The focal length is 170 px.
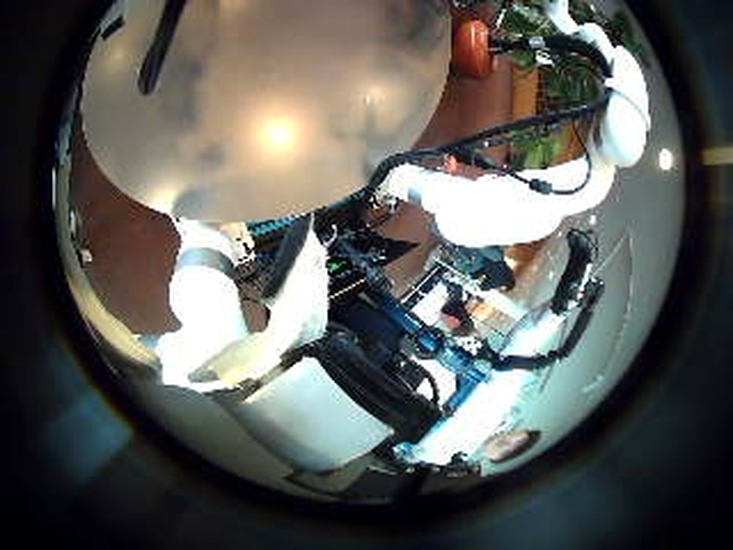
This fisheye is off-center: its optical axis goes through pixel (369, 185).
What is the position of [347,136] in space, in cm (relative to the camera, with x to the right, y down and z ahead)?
(-4.1, -9.1, 30.8)

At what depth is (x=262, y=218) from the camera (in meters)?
0.256

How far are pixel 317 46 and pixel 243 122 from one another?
16.1 centimetres

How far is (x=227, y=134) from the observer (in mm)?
187

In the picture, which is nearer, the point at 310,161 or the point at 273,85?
the point at 273,85

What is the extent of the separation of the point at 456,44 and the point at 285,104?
6.089 feet

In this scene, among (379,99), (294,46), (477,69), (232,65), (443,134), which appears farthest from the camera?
(443,134)

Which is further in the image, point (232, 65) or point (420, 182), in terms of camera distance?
point (420, 182)

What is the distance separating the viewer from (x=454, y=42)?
48.76 inches

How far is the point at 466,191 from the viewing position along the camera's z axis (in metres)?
0.284

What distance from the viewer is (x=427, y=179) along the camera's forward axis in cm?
37.9

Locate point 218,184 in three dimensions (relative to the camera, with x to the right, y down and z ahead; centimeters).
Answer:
(-21.5, -0.2, 19.7)

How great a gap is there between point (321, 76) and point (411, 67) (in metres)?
0.226

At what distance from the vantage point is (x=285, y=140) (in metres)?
0.243

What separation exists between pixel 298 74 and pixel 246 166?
6.15 inches

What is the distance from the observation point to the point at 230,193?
0.695ft

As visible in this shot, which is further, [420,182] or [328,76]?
[420,182]

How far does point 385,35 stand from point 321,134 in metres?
0.246

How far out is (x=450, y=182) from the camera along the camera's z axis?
1.127ft

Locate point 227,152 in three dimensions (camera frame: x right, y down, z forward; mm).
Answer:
(-196, -46, 194)

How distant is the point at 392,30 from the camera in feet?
0.932

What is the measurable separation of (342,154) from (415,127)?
21.8 centimetres

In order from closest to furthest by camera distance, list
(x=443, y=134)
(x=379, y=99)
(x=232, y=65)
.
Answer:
(x=232, y=65) < (x=379, y=99) < (x=443, y=134)
